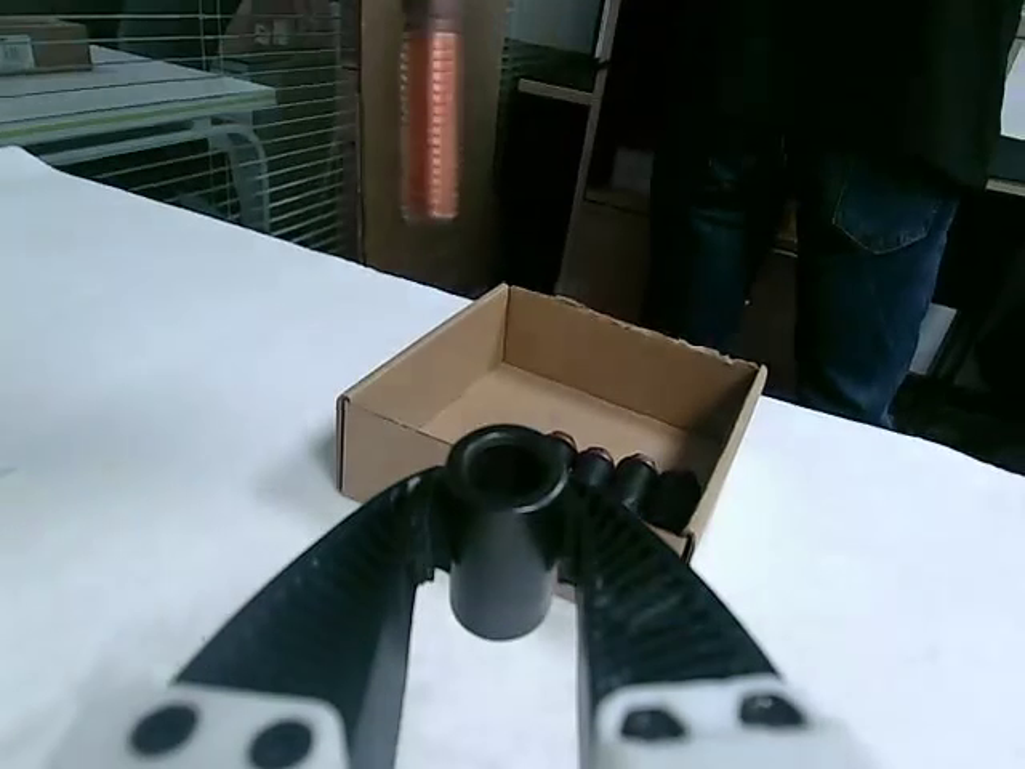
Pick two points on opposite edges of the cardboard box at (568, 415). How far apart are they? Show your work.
Real span ≈ 16.2 cm
Edge pixels: (361, 382), (739, 443)
Apparent span = √((739 − 361)² + (443 − 382)²) = 383 px
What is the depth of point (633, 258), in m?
1.225
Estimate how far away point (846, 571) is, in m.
0.326
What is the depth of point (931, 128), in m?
0.721
